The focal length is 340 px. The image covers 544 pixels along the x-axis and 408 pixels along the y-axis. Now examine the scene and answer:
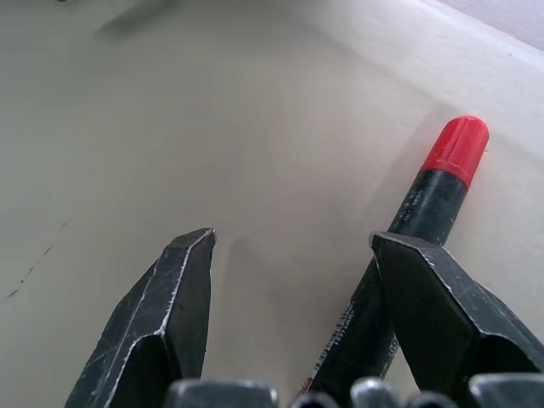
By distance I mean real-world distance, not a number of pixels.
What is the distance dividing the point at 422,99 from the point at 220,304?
11.7 cm

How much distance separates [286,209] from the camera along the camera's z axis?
12.1 cm

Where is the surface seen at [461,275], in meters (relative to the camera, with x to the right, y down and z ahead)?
(0.039, 0.015, 0.068)

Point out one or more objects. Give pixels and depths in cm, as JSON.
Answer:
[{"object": "red marker", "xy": [425, 221], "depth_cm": 10.6}]

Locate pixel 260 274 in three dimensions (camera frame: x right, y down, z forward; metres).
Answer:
(-0.003, 0.023, 0.111)

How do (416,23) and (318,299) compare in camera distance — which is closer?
(318,299)

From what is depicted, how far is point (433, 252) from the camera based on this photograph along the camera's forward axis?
0.08m

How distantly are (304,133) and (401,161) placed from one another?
3.9cm

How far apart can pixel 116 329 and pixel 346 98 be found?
12.2 cm

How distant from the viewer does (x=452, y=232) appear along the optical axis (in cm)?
11.9

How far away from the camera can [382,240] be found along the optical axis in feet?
0.32

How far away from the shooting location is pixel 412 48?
15.4 centimetres

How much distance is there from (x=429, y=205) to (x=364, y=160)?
0.101ft

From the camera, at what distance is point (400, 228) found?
107mm

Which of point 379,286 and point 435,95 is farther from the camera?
point 435,95

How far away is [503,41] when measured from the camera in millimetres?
156

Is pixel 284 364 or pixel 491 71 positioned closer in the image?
pixel 284 364

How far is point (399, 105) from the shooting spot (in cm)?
14.0
